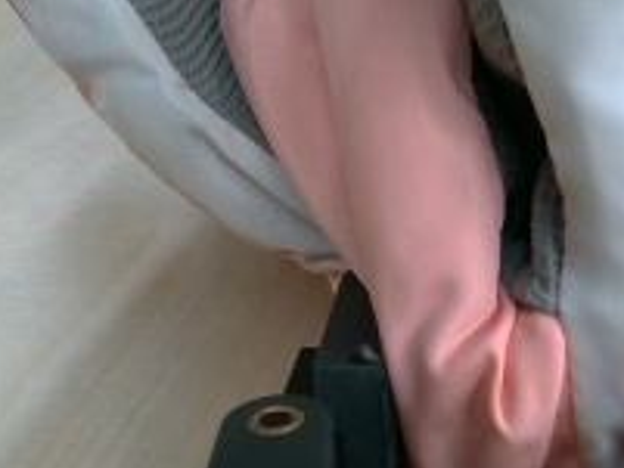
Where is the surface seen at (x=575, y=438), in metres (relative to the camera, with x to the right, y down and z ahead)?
(0.030, 0.024, 0.072)

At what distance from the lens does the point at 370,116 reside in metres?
0.074

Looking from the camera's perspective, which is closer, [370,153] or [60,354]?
[370,153]

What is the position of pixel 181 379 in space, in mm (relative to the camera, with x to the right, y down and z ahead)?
(-26, 30, 146)

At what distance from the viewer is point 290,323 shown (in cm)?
15.6

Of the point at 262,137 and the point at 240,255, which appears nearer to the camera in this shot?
the point at 262,137

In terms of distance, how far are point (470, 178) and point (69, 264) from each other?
104 mm

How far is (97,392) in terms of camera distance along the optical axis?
14.2 cm

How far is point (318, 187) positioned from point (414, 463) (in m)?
0.035

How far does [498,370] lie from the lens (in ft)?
0.230

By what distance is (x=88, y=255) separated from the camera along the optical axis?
153 mm

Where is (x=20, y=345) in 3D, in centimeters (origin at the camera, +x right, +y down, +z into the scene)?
(-5.6, 2.2, 14.3)

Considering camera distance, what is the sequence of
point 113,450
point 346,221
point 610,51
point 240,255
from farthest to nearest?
point 240,255, point 113,450, point 346,221, point 610,51

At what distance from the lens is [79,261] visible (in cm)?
15.2

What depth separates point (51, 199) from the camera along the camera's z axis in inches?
6.12

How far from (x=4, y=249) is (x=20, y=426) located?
0.118ft

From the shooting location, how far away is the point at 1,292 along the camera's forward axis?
146mm

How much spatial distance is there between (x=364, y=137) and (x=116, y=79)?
3.0cm

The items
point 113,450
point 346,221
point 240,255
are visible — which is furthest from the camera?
point 240,255

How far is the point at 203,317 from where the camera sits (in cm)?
15.2

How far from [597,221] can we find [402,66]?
26mm

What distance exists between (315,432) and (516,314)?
0.083 feet

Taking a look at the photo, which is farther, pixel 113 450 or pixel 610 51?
pixel 113 450
